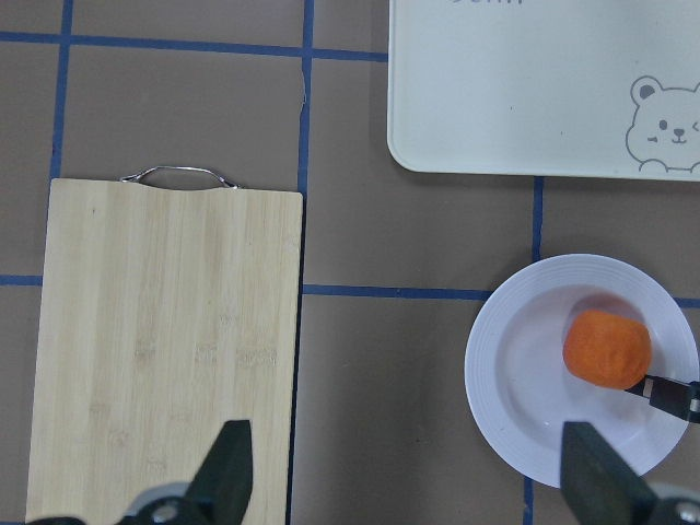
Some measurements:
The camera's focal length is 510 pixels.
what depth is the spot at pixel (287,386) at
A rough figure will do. Its depth is about 49 centimetres.
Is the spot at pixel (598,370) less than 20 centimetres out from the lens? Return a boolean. false
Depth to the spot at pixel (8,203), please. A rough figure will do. 49 centimetres from the camera.
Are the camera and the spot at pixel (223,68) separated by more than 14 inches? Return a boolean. true
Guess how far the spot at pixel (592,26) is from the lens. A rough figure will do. 53 centimetres or so.
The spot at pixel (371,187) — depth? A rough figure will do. The spot at pixel (371,187) sits about 51 centimetres away.
